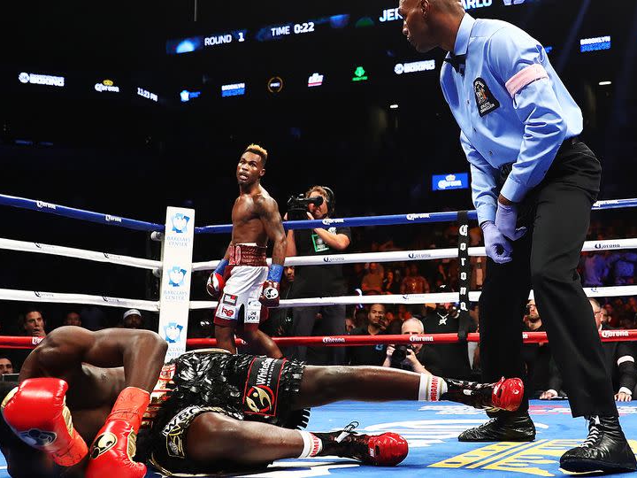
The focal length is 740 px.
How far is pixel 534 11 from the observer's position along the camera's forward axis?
11.7 meters

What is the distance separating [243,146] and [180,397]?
1301 cm

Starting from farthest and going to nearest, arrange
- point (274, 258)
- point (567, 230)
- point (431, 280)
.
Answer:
point (431, 280), point (274, 258), point (567, 230)

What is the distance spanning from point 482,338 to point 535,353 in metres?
2.33

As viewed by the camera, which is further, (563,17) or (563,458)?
(563,17)

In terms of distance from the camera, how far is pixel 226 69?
47.4ft

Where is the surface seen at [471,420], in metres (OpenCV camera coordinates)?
(0.61, 0.73, 3.01)

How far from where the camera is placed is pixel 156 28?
47.9 feet

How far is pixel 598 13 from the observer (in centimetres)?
1172

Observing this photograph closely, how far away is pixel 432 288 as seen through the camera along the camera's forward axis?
1000 cm

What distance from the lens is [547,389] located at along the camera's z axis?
437 cm

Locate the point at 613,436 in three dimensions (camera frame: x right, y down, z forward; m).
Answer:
(0.66, 0.44, 1.69)

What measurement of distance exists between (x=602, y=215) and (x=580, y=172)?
10007 millimetres

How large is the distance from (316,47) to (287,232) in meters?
9.57

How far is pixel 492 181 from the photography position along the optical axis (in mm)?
2294

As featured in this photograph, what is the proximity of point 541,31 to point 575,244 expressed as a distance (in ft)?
35.7

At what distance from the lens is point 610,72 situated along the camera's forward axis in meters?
12.0

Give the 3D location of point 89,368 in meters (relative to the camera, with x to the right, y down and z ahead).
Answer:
(-0.53, 0.30, 1.72)

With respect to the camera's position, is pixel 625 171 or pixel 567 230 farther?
pixel 625 171

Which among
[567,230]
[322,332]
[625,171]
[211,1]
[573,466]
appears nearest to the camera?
[573,466]

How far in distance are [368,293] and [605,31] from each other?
6.01 metres

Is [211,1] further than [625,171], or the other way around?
[211,1]

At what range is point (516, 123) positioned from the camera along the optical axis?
2.07 metres
